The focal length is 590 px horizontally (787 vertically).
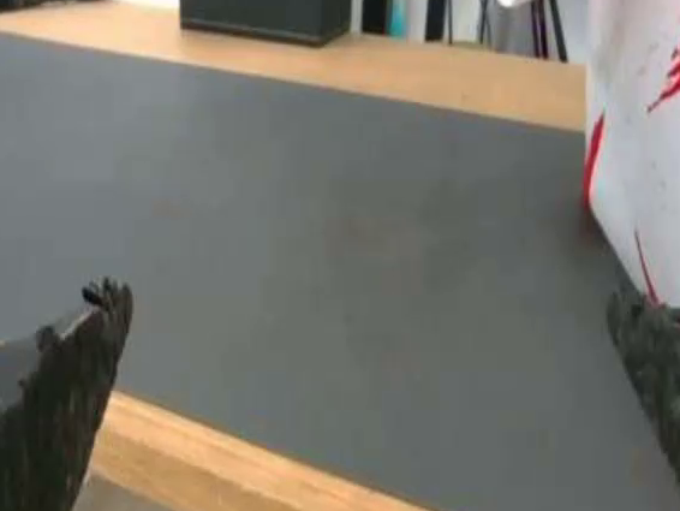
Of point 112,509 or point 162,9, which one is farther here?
point 112,509

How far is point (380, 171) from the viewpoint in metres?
0.432

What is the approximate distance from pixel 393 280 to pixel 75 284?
0.553 feet

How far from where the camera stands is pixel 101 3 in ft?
2.941

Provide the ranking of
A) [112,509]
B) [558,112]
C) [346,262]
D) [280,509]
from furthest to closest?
1. [112,509]
2. [558,112]
3. [346,262]
4. [280,509]

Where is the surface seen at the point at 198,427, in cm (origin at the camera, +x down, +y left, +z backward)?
(5.2, 5.7, -23.2)

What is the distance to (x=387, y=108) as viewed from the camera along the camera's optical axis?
0.548m

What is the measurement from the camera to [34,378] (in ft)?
0.293

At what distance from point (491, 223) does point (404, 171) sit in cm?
8.1

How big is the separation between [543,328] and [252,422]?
151 mm

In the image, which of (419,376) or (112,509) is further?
(112,509)

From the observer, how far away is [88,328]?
0.356 feet

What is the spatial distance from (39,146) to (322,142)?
0.711ft

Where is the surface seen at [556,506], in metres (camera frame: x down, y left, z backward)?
(0.069, -0.079, -0.211)

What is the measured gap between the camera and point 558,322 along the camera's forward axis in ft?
0.976

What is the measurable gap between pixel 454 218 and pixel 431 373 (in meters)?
0.134

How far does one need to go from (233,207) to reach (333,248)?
76mm

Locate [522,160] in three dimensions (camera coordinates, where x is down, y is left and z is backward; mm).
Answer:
(-55, -142, -463)

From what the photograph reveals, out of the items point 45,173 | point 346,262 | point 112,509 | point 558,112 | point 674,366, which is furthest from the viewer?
point 112,509

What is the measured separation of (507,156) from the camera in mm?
466

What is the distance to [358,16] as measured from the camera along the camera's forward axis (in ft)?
3.115

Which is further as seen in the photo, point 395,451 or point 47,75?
point 47,75

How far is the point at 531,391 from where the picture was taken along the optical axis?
0.257 m
